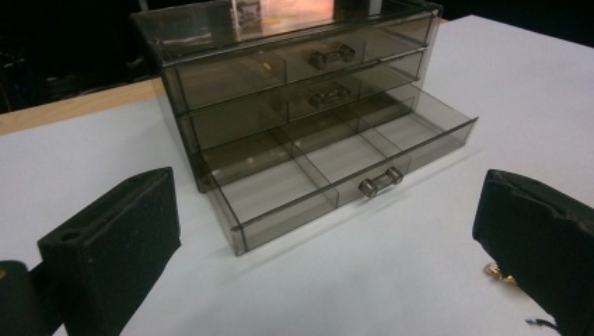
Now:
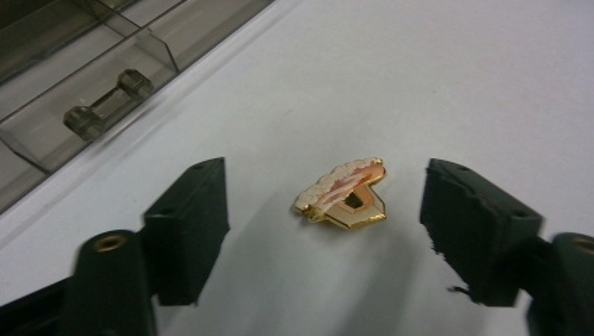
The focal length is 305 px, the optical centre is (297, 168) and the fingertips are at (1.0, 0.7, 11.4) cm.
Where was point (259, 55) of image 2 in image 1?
[456, 176]
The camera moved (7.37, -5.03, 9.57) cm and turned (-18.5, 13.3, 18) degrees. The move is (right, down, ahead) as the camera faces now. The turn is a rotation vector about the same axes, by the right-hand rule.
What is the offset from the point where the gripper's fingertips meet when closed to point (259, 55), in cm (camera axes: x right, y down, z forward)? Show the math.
In image 1: (456, 176)
Lens distortion: small
Without the rotation = (456, 176) rotated by (18.5, -13.3, -18) degrees = (362, 41)
Shift in x = 362 - 259 = 103 px
Pixels from centre = 362 - 297 = 65 px
Depth = (focal length * move right - pixels from centre * move ahead) / shift = (305 * 7.37 - 65 * 9.57) / 103 = (2247.85 - 622.05) / 103 = 1625.8 / 103 = 15.8 cm
Right of the camera = (x - centre x) * depth / focal length = (259 - 297) * 15.8 / 305 = -2.0 cm
Down from the camera = (y - centre y) * depth / focal length = (55 - 168) * 15.8 / 305 = -5.9 cm
Offset = (right, down, depth) - fingertips = (-2.0, -5.9, 15.8) - (1.0, 0.7, 11.4) = (-3.0, -6.6, 4.4) cm
Would the fingertips close on that exact spot? no
